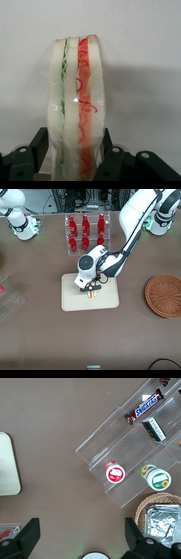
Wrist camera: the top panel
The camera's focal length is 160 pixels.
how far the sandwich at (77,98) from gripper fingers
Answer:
about 57 millimetres
